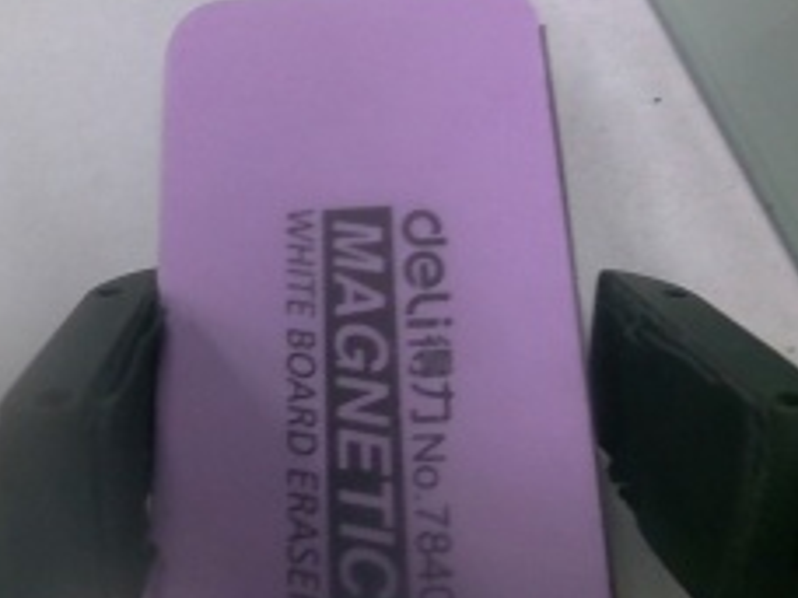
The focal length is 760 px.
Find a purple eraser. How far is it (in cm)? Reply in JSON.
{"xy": [379, 529], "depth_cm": 7.1}
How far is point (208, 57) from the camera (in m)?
0.087
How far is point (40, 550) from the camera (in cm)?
6.5
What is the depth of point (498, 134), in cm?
8.0
